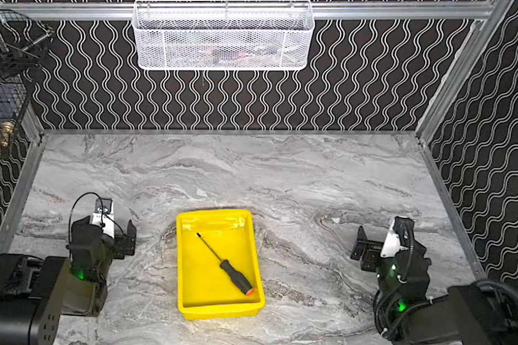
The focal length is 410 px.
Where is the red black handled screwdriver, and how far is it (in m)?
(235, 277), 0.918 m
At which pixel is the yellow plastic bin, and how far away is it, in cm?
(218, 270), 94.4 cm
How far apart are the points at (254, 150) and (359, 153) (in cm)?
30.4
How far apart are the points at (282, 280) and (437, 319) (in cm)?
37.7
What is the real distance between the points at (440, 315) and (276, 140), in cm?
70.3
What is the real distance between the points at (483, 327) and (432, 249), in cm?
56.1
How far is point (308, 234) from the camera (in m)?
1.013
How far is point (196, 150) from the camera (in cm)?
119.3
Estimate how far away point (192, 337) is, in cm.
86.0
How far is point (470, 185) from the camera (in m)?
1.044
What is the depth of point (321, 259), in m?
0.969
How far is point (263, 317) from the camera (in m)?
0.882
